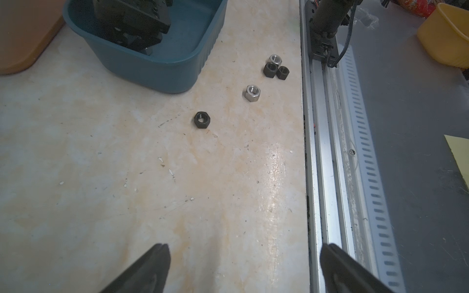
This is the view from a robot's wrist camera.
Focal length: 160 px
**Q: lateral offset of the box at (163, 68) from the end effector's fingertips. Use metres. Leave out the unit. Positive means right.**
-0.097

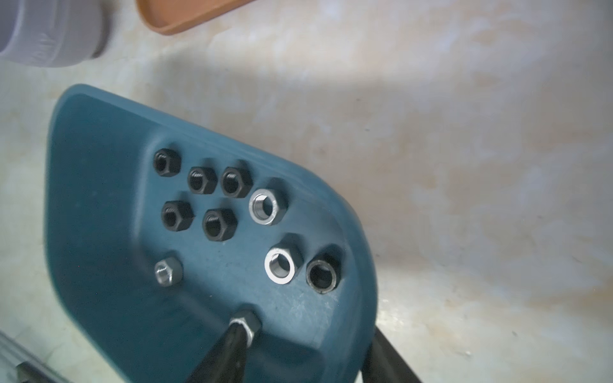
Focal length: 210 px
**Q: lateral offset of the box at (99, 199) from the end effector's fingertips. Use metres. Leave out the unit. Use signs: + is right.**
-0.160

